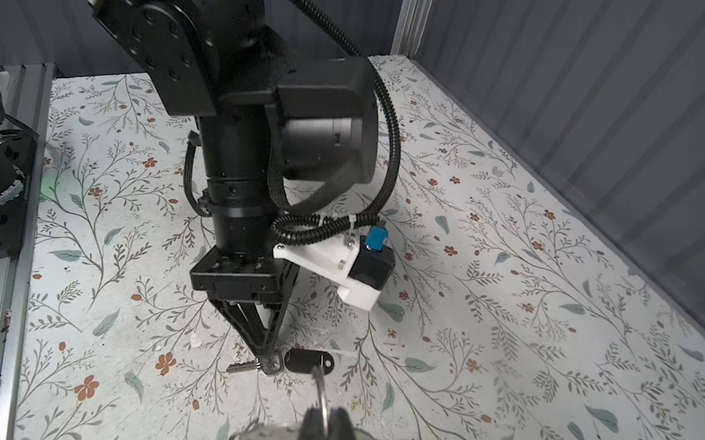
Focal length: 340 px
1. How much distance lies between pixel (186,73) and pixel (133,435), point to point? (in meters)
Roughly 0.269 meters.
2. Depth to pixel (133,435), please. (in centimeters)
That's 26.4 centimeters.
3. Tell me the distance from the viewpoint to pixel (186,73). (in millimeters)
Estimated at 183 millimeters.
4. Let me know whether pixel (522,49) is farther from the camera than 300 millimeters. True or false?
True.
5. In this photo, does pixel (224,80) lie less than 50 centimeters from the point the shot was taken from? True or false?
True.
